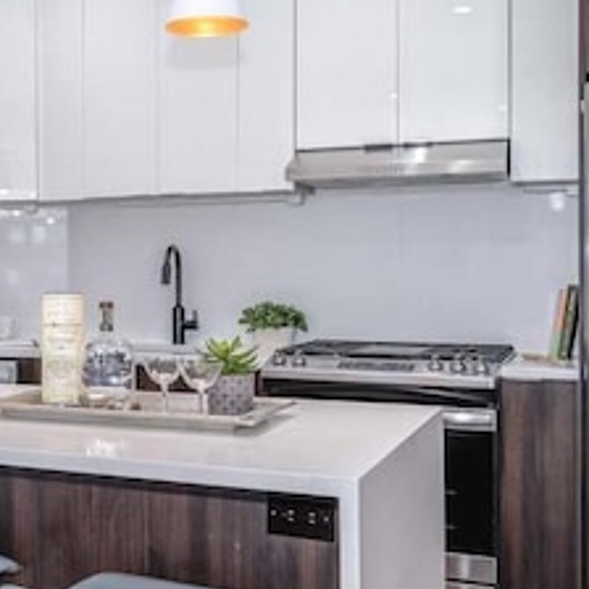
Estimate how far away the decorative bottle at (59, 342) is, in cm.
230.5
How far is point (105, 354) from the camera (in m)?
2.36
